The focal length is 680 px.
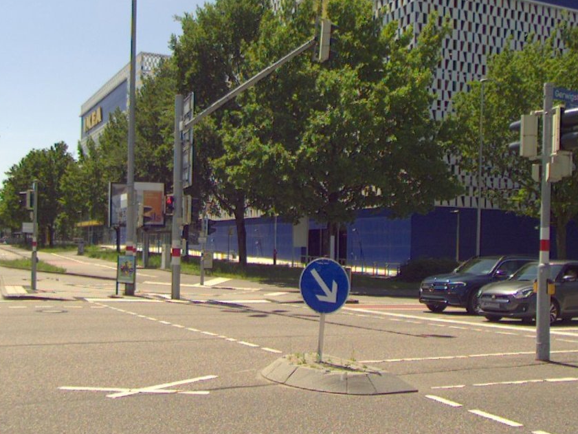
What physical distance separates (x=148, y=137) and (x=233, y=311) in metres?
40.2

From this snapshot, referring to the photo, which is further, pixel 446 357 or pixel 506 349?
pixel 506 349

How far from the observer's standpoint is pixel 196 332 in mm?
11025

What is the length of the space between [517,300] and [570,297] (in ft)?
4.74

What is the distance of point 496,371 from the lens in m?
8.10

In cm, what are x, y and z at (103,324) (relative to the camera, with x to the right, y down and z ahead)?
(-335, 186, 1182)

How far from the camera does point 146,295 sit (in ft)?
65.3

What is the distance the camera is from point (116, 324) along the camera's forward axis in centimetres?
1181

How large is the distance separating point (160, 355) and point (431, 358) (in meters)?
3.42

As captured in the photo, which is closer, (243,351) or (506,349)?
(243,351)

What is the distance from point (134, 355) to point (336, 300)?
2702 millimetres

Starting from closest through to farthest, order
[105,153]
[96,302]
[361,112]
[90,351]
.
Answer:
[90,351] → [96,302] → [361,112] → [105,153]

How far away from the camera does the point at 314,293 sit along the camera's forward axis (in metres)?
7.54

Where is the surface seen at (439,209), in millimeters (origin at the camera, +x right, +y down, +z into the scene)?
(11153, -537, 52929)

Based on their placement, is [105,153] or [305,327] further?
[105,153]

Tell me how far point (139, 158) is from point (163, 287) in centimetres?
3226

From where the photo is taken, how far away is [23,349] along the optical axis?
8690 millimetres

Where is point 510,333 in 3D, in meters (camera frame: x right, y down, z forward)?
(3.81, 1.95, 12.31)

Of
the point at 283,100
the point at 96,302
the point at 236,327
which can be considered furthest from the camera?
the point at 283,100

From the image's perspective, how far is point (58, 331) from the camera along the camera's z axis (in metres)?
10.5

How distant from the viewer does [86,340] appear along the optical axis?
31.0ft

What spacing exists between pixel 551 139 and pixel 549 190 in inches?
1200

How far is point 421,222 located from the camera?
51997 mm
